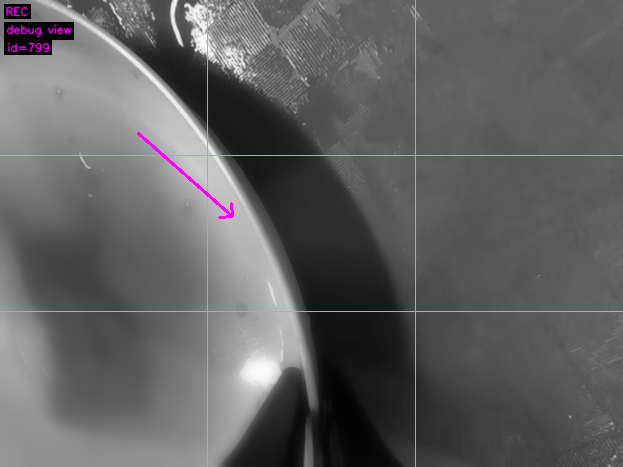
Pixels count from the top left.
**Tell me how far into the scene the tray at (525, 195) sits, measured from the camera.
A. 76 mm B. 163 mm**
A

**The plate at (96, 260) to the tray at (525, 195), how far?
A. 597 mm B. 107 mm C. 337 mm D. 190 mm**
B

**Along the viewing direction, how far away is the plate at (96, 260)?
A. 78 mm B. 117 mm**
B

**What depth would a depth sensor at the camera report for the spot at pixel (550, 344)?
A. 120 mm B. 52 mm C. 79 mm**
C

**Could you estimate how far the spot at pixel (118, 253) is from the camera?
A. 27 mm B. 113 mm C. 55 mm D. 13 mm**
B

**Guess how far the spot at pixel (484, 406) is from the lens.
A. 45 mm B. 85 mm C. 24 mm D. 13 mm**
B

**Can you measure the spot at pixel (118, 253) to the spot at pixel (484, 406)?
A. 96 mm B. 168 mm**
A

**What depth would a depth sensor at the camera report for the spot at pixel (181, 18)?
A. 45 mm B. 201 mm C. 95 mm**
C

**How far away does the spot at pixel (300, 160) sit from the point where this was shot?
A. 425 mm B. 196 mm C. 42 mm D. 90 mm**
D

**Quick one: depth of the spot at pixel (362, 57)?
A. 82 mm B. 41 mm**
A

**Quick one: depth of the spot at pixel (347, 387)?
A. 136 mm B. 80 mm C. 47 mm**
B

